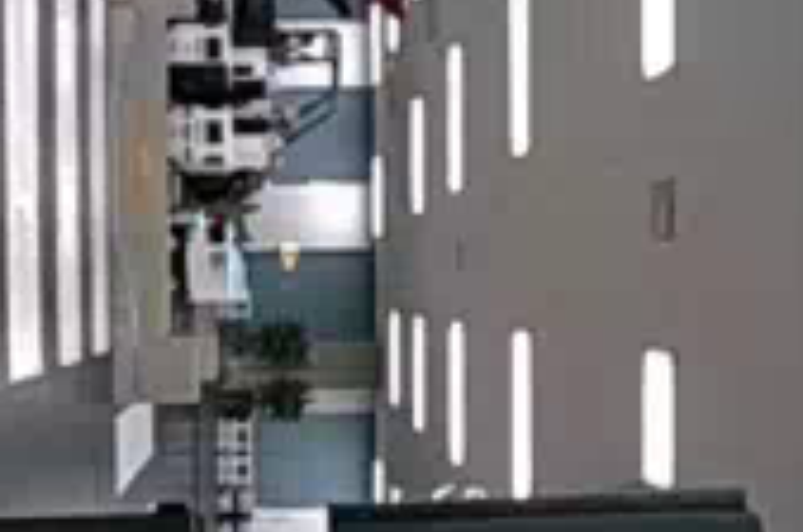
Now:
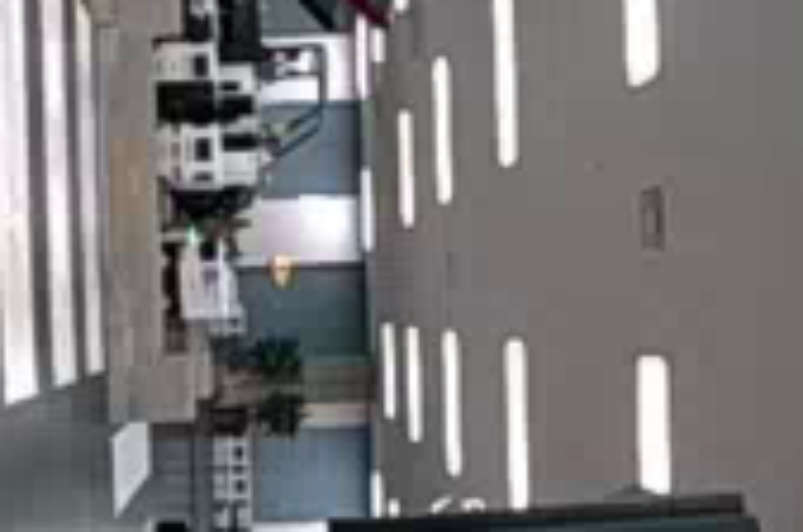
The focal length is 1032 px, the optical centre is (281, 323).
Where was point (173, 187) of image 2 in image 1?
[183, 169]
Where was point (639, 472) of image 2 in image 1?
[641, 466]
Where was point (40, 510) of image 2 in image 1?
[42, 489]
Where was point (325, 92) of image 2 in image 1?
[338, 78]
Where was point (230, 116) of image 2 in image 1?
[242, 99]
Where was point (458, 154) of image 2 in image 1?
[470, 142]
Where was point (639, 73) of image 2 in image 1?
[653, 66]
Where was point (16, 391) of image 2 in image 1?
[21, 369]
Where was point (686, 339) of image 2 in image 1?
[692, 334]
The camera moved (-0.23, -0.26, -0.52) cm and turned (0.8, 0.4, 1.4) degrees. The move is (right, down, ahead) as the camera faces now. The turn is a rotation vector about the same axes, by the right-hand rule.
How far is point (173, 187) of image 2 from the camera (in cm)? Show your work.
In image 1: (183, 169)
Lens distortion: small
With the camera's turn undone = (183, 169) rotated by (-0.8, -0.4, -1.4) degrees = (172, 186)
Parallax in x = 172 - 173 = -1 px, too small to triangulate
Estimated depth ≈ 998.9 cm
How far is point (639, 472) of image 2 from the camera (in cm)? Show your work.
In image 1: (641, 466)
Lens distortion: small
With the camera's turn undone = (641, 466) rotated by (-0.8, -0.4, -1.4) degrees = (637, 472)
Parallax in x = 637 - 639 = -2 px, too small to triangulate
Estimated depth ≈ 464.5 cm
